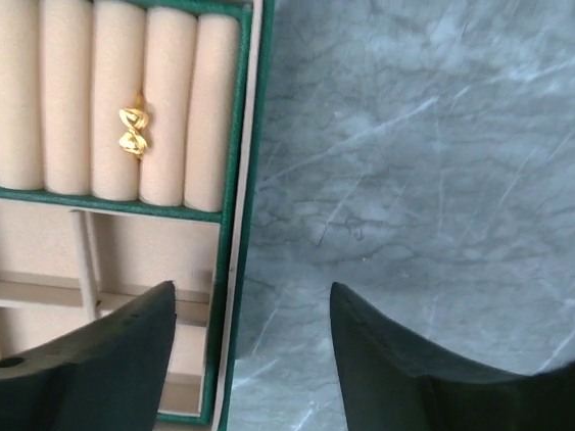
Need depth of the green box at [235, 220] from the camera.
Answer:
About 13.8 cm
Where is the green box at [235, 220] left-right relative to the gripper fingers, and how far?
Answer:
0.5 cm to the left
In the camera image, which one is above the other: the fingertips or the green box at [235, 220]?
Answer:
The green box at [235, 220]
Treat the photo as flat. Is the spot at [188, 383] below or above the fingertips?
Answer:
Below
